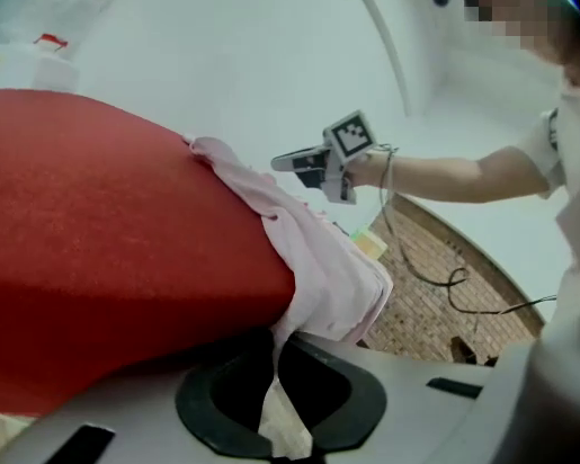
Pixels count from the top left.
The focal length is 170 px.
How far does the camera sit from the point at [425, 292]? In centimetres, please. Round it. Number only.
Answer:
126
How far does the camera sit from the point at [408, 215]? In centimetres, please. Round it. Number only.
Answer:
152
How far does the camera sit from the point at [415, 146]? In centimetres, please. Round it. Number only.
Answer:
141
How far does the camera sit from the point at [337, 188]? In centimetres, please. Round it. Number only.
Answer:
32
